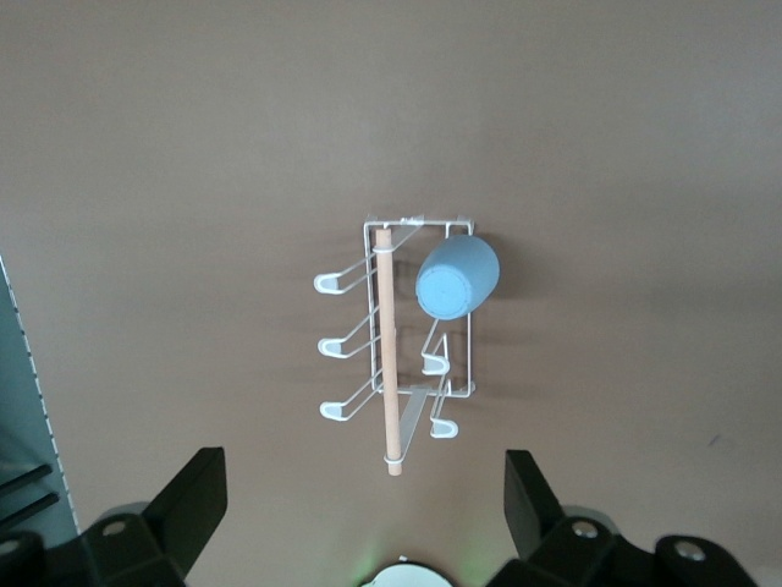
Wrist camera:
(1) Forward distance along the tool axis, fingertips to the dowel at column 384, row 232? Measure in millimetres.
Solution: 260 millimetres
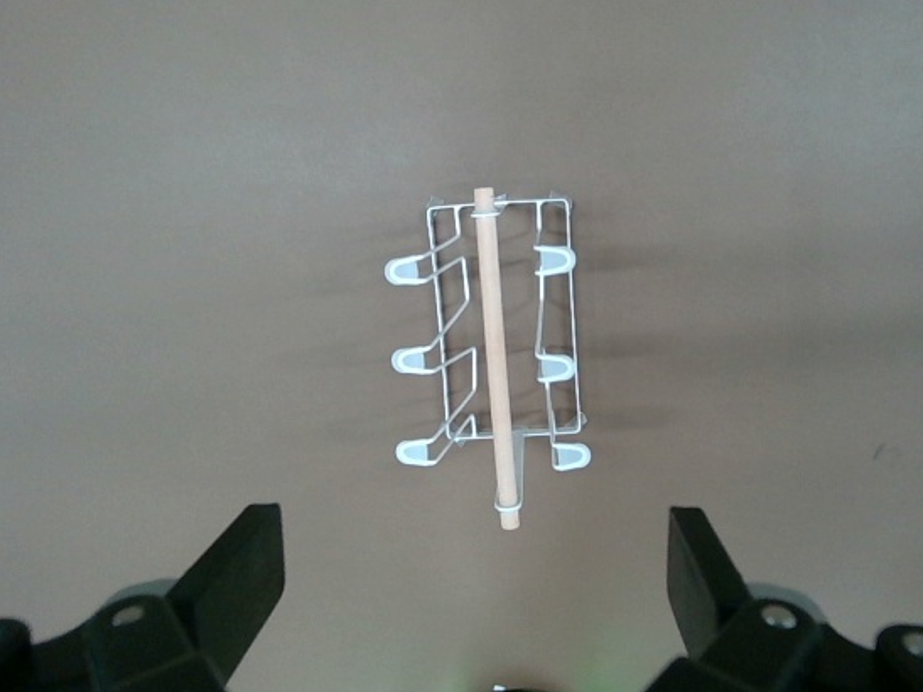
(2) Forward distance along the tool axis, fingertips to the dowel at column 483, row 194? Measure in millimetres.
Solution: 286 millimetres
